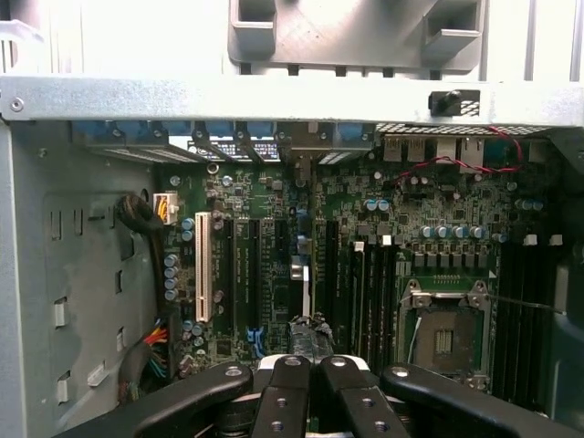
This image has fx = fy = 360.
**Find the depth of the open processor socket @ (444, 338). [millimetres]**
296mm

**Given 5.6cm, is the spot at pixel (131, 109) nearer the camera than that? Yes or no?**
no

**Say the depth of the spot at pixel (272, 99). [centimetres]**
13.5cm

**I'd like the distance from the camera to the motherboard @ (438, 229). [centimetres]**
28.7cm

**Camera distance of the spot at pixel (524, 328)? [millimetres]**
296mm

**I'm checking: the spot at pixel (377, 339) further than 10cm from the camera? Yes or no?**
yes

